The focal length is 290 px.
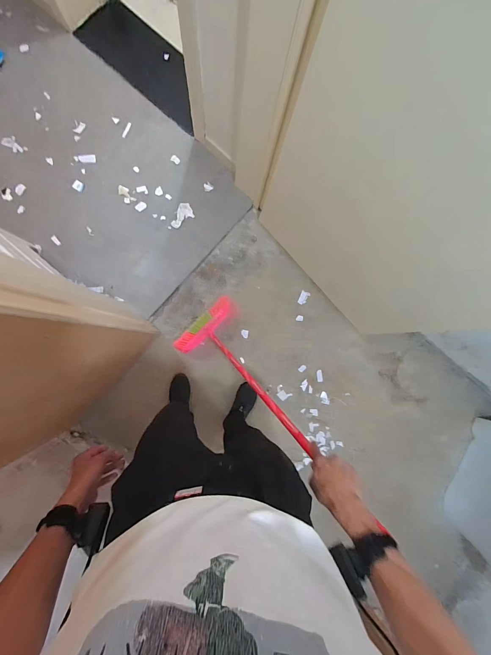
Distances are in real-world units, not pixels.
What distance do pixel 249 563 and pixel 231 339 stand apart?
117.0cm

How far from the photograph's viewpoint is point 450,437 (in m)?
1.582

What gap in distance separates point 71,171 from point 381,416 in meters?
1.986

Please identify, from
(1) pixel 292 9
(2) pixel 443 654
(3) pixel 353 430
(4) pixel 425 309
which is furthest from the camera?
(3) pixel 353 430

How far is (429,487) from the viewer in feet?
5.276

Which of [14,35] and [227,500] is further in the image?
[14,35]

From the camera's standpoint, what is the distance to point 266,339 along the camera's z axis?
1.454 meters

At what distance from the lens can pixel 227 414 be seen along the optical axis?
1.381m

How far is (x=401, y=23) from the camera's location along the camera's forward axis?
85.3 centimetres

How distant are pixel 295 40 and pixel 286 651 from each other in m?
1.009

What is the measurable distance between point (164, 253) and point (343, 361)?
3.448ft

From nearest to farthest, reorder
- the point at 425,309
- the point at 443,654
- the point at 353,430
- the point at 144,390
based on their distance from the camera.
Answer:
the point at 443,654 < the point at 425,309 < the point at 144,390 < the point at 353,430

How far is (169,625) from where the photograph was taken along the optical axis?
0.704ft

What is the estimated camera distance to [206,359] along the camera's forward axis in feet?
4.675

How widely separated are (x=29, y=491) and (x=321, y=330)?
128.2 cm

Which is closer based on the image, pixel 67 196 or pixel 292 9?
pixel 292 9

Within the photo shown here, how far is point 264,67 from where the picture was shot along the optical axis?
782 millimetres

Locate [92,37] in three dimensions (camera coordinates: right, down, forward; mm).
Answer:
(-801, -1521, 1516)

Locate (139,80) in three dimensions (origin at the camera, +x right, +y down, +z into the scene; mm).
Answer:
(-596, -1391, 1629)

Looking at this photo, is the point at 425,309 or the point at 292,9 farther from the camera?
the point at 425,309

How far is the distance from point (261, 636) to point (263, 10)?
106.3 centimetres

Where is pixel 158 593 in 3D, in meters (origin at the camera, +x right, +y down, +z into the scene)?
(-0.073, 0.222, 0.241)

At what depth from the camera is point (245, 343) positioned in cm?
145.0
